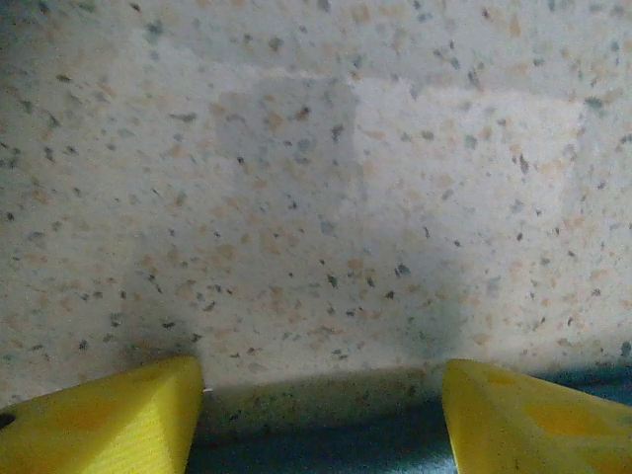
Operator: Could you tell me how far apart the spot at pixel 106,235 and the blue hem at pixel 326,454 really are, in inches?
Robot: 2.9 in.
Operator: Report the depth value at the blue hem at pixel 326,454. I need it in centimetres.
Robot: 9.4 cm.
